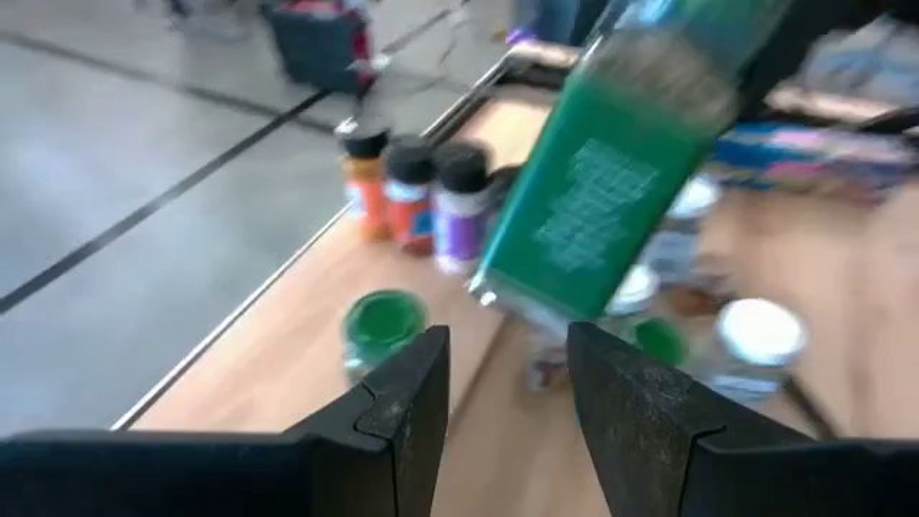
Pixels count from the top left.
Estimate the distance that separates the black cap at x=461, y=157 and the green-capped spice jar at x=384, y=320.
That's roughly 15.1cm.
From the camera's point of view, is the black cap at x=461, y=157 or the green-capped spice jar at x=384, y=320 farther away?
The black cap.
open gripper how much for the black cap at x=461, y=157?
Maybe 3.7cm.
